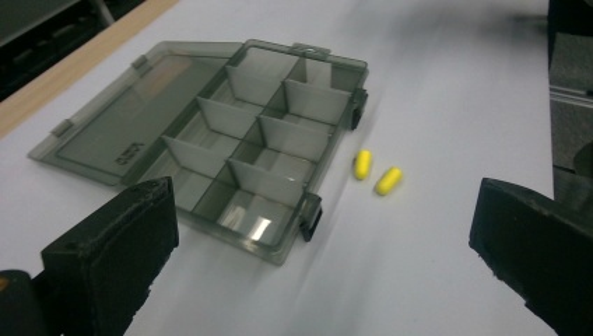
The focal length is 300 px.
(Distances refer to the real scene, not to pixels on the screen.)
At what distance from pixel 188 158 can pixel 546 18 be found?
0.462 m

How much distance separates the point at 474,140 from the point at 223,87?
24.6cm

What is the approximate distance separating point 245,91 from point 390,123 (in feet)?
0.488

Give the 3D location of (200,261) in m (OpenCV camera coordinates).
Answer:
(-0.072, 0.069, 0.226)

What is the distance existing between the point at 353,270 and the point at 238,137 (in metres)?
0.158

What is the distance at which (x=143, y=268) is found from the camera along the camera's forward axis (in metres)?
0.070

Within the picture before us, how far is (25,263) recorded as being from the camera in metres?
0.233

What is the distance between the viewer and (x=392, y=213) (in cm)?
23.9

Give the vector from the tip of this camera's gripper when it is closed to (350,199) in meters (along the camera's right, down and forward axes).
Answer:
(0.034, 0.018, 0.135)

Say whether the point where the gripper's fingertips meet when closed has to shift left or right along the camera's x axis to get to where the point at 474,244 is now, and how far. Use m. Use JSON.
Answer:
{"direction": "right", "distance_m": 0.042}

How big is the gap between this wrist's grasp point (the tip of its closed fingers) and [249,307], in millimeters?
133

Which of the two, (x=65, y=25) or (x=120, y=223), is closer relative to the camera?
(x=120, y=223)

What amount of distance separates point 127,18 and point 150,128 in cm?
30.7

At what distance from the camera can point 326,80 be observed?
31.5 centimetres

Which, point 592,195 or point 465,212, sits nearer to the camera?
point 465,212

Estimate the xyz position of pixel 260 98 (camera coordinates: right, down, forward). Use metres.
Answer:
(-0.036, -0.070, 0.307)

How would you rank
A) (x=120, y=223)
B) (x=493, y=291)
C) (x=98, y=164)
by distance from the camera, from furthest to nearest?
(x=98, y=164) > (x=493, y=291) > (x=120, y=223)

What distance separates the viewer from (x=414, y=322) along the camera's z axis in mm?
195

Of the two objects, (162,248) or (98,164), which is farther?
(98,164)

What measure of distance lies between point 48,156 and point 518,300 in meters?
0.408

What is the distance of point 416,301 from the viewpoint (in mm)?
202

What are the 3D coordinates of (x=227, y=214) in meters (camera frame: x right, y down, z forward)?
(-0.056, 0.037, 0.244)

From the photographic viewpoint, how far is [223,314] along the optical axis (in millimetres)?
204

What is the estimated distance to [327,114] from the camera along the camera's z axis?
0.285 meters

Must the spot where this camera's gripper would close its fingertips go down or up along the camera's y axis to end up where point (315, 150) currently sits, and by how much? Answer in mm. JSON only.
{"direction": "up", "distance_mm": 22}

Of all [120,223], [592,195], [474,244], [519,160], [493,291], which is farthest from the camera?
[592,195]

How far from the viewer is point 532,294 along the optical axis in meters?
0.071
